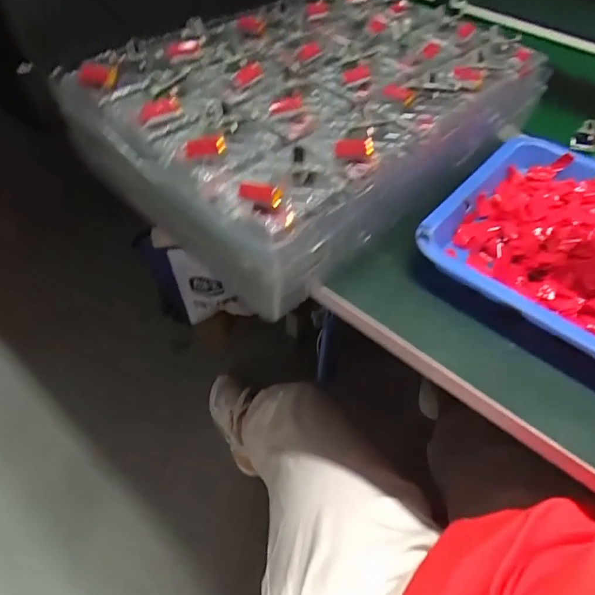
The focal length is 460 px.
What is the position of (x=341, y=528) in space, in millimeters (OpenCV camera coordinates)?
(40, 205, 410)

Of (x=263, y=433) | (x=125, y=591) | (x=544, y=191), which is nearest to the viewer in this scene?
(x=544, y=191)

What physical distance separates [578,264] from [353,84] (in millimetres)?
265

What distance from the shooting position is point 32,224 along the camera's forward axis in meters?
1.257

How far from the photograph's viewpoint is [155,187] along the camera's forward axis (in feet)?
1.212

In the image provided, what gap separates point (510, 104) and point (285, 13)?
0.874 ft

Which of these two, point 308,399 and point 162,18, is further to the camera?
point 308,399

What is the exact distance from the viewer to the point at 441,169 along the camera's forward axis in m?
0.437

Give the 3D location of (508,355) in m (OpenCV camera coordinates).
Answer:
(0.177, 0.048, 0.377)

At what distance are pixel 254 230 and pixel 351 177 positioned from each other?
101 millimetres

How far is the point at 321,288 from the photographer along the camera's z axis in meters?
0.397

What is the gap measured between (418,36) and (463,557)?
0.527 m

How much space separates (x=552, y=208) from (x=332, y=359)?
34.2 centimetres

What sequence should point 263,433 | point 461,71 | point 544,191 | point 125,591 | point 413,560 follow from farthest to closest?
point 125,591 > point 263,433 > point 544,191 > point 461,71 > point 413,560

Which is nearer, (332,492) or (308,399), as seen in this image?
(332,492)

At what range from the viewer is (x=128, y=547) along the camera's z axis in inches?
34.74

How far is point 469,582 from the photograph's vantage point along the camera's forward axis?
290 mm

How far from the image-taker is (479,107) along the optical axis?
441 millimetres

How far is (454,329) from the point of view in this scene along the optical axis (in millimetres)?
391

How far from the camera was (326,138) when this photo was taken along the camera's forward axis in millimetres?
370

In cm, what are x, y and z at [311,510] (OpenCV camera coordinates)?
(1.4, 20.5, 44.3)

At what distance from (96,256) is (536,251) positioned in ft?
3.912

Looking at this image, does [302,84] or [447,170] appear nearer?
[302,84]
